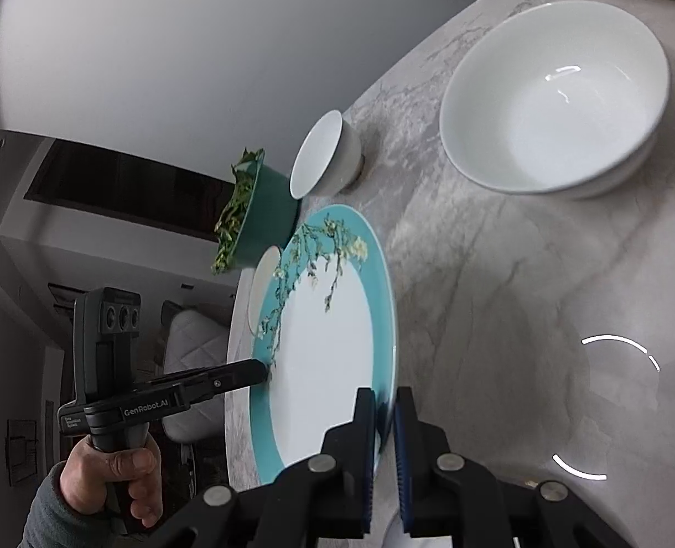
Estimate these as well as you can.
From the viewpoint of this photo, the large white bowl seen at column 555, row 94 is 183mm away.
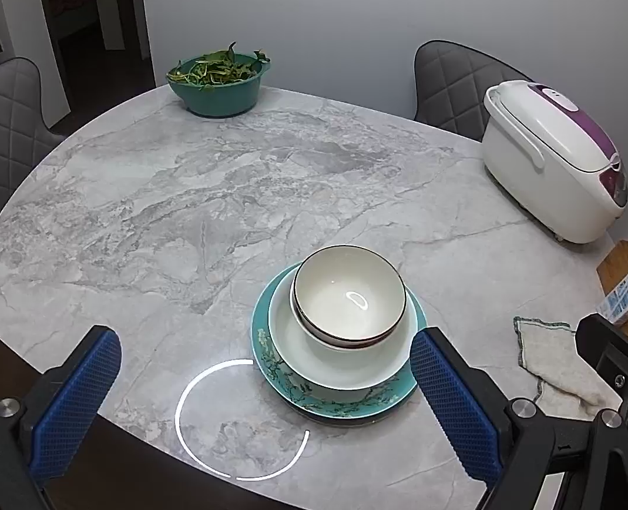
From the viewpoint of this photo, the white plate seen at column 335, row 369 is 392mm away.
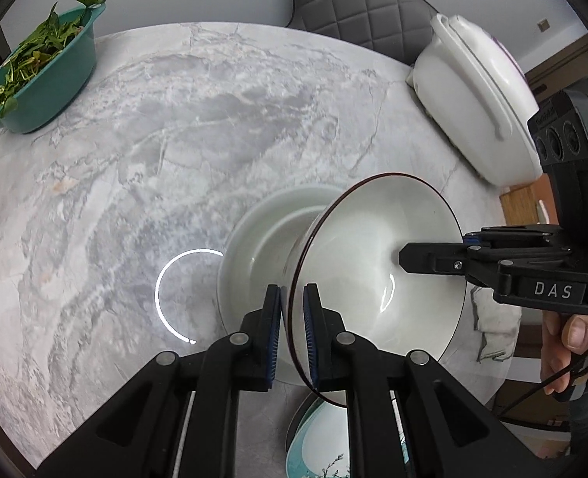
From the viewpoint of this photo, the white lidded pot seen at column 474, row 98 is 259mm away.
